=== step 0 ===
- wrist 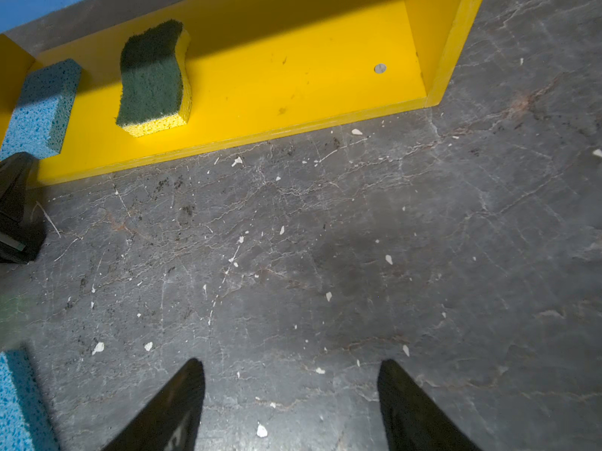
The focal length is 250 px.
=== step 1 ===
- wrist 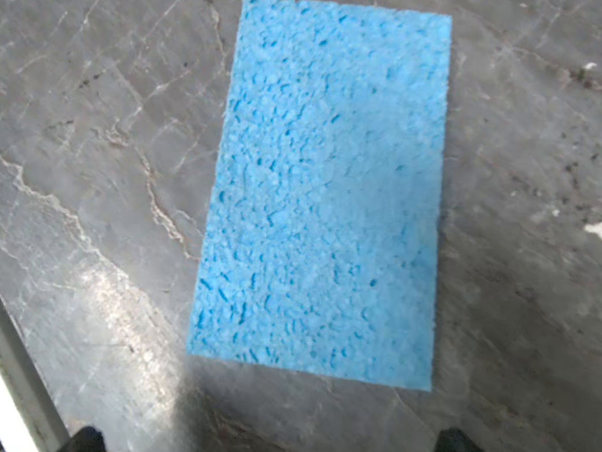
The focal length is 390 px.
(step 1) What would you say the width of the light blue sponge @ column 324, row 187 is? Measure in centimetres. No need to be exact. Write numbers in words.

eight centimetres

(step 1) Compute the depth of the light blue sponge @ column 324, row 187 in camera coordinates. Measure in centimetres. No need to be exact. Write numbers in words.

thirteen centimetres

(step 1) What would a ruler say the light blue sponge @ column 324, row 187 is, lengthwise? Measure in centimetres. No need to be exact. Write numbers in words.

twelve centimetres

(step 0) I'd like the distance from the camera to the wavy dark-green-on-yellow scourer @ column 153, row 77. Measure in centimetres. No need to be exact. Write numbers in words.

twenty-five centimetres

